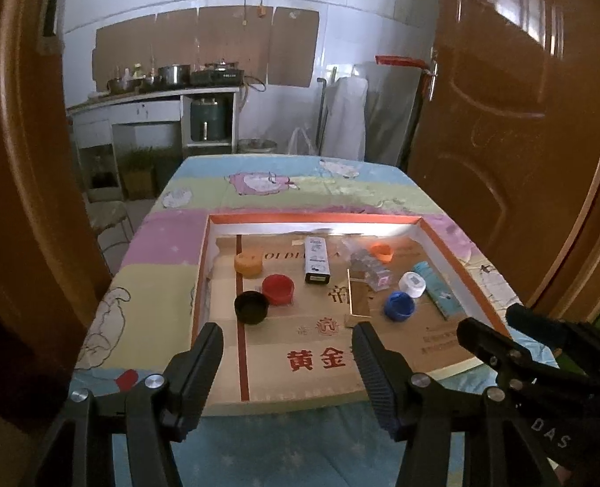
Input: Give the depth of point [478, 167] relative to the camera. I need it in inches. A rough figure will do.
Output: About 27 in.
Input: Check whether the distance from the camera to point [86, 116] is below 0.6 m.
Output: No.
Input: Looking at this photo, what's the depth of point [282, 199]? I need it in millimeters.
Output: About 438 mm.
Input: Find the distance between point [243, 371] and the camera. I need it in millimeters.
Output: About 193 mm.
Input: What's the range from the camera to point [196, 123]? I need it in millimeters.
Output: About 1522 mm.
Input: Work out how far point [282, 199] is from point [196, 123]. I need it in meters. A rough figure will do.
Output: About 1.43 m.
